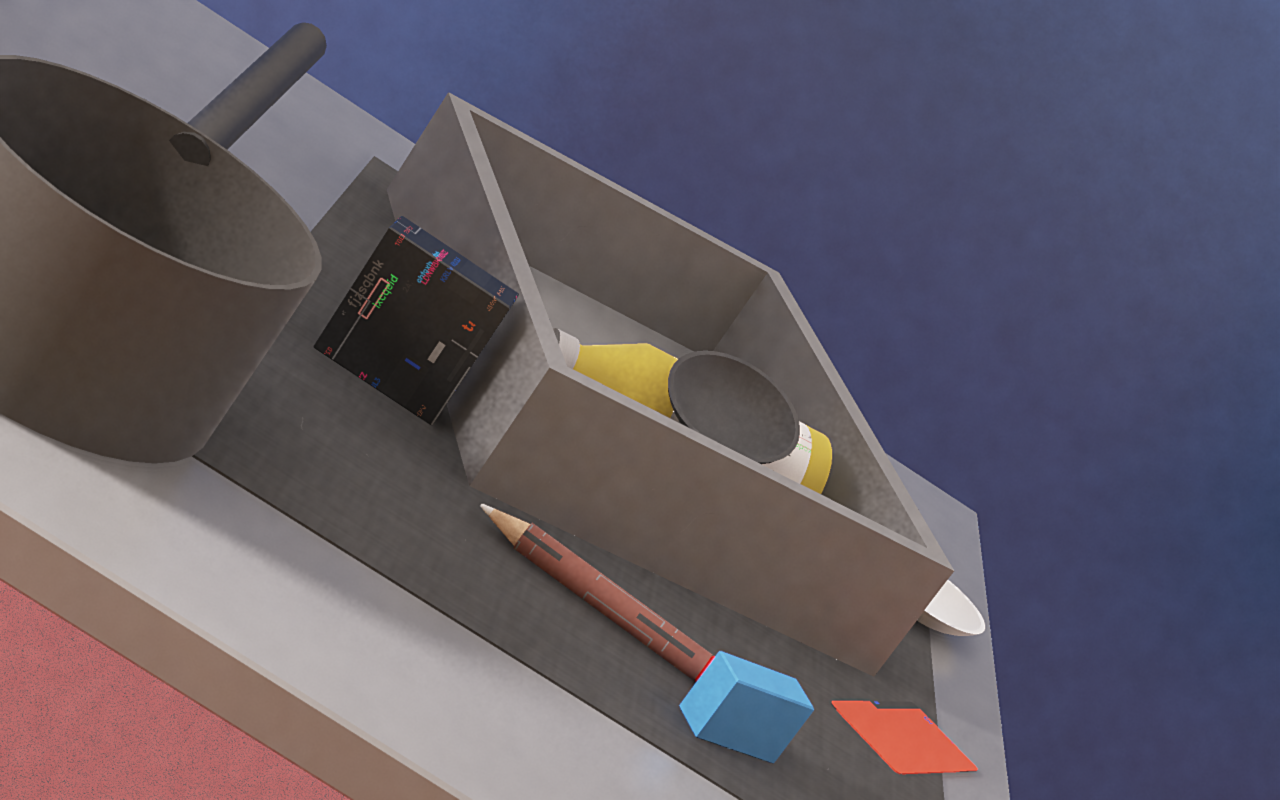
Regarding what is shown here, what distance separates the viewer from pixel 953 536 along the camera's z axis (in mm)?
1650

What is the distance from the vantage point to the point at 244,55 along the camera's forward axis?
5.347ft

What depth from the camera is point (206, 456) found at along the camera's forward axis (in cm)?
108.6

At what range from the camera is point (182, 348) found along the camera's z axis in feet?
3.326

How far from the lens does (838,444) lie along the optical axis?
1.451 m

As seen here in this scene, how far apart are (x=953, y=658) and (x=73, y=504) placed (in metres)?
0.626

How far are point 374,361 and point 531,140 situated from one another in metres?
0.334

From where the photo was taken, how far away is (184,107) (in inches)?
57.88

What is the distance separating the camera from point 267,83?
47.62 inches

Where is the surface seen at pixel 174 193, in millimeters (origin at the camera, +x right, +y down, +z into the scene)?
(-216, -96, 1143)

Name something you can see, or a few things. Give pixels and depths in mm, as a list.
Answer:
- bowl (733,405): 1375 mm
- block (746,707): 1137 mm

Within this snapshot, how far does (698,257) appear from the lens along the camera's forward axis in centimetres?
161.2

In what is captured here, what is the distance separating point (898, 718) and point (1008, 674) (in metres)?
2.601

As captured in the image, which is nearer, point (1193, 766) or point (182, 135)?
point (182, 135)

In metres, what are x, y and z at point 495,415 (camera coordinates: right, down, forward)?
(-0.073, 0.008, 1.243)

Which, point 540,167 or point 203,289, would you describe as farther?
point 540,167

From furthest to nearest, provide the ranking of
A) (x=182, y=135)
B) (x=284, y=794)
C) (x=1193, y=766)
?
1. (x=1193, y=766)
2. (x=284, y=794)
3. (x=182, y=135)

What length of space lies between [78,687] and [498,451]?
1.608 metres
